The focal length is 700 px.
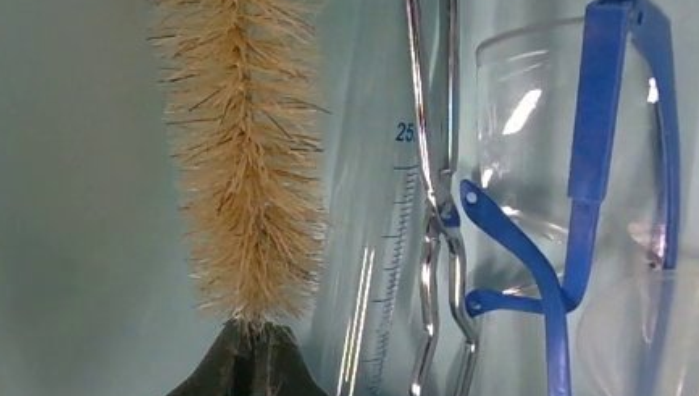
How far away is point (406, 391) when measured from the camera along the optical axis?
9.20 inches

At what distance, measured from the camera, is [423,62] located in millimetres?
197

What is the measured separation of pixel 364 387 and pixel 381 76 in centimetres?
10.5

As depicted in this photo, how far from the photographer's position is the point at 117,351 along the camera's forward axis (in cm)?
13.8

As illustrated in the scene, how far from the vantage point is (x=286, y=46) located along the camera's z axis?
0.116 meters

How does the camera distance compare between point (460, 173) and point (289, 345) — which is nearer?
point (289, 345)

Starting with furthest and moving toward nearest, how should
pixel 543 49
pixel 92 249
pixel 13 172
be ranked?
pixel 543 49 → pixel 92 249 → pixel 13 172

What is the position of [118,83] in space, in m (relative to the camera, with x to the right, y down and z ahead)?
(-0.039, -0.019, 0.115)

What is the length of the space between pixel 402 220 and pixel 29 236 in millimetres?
127

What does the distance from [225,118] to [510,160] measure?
0.349ft

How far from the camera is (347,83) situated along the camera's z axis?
0.201m

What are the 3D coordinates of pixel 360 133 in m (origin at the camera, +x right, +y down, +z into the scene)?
(0.003, -0.018, 0.206)

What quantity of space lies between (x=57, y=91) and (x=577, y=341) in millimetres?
164

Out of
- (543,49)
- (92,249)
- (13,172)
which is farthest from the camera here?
(543,49)

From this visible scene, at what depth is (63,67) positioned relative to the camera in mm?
102

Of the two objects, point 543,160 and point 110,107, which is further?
point 543,160

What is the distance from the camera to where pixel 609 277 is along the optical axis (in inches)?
7.97

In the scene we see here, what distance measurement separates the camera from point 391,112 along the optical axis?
0.203 m

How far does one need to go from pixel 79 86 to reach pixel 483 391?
0.169 meters

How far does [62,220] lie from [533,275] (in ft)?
0.457

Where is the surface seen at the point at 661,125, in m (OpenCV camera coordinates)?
(0.079, -0.018, 0.187)

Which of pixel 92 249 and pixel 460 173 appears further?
pixel 460 173

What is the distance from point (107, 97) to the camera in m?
0.114
